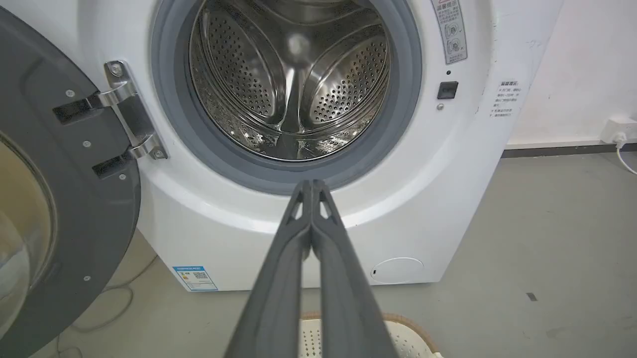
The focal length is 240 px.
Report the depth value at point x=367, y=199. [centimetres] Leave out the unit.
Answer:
42.8
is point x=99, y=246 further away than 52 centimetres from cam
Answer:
No
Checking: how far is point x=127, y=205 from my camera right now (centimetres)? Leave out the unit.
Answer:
33.1
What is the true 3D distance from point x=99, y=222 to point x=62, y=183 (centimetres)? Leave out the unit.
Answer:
6.9
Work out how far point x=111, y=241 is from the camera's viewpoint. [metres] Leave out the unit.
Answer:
0.333
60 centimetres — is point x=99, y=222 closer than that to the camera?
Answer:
Yes
